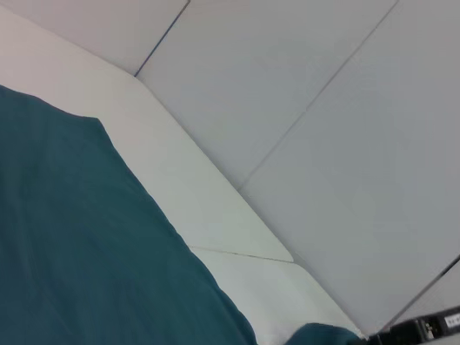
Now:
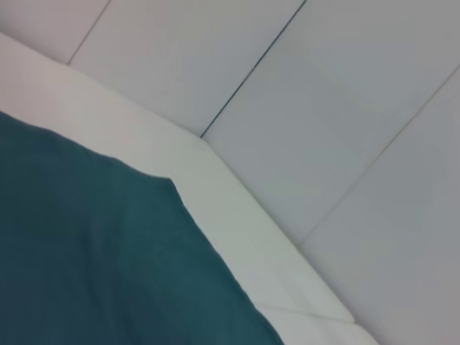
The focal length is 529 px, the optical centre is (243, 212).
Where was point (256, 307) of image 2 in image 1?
[190, 250]
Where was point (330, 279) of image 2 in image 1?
[269, 220]
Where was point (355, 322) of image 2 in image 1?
[293, 262]
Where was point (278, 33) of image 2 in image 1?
out of view
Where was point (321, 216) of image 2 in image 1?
[260, 157]
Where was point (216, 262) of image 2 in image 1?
[148, 205]
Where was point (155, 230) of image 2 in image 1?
[79, 172]
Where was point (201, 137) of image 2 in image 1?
[135, 75]
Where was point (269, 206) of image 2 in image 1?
[208, 148]
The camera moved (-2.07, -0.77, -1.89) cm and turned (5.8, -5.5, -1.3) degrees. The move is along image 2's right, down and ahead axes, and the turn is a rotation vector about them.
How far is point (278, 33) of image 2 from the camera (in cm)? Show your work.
Match in image 1: out of view, so can't triangulate
Estimated depth: about 117.6 cm
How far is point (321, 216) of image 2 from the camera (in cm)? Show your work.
Match in image 1: (260, 157)
Lens distortion: small
Corrected for the turn = (260, 157) rotated by (-5.8, 5.5, 1.3) degrees = (312, 212)
Shift in x = 312 - 321 = -9 px, too small to triangulate
Estimated depth: about 104.7 cm
